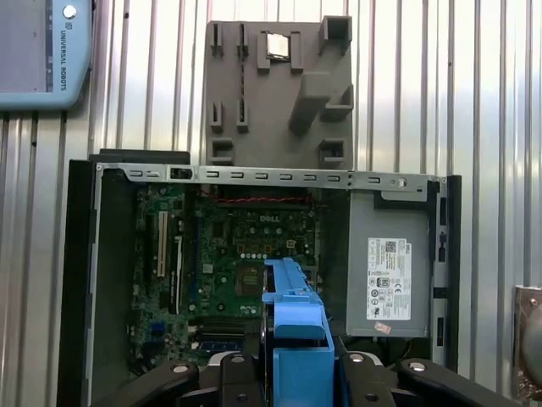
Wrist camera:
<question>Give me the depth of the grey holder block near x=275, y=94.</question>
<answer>47.5 centimetres.</answer>
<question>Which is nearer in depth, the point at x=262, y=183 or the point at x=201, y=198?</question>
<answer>The point at x=262, y=183.</answer>
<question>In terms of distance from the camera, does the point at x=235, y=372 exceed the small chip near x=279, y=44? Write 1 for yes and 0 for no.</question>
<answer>0</answer>
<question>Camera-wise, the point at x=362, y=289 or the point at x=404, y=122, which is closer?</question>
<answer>The point at x=362, y=289.</answer>
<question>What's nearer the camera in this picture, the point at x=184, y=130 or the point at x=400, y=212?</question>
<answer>The point at x=400, y=212.</answer>
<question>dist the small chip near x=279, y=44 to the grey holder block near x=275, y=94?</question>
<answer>7.0 centimetres.</answer>
